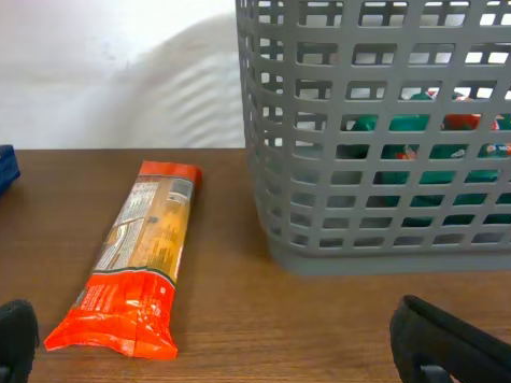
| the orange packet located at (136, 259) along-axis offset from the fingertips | 18.3 centimeters. |
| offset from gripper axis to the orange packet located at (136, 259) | Left: 7.6 centimeters, then down: 11.7 centimeters. |
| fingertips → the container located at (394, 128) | 20.9 centimeters. |
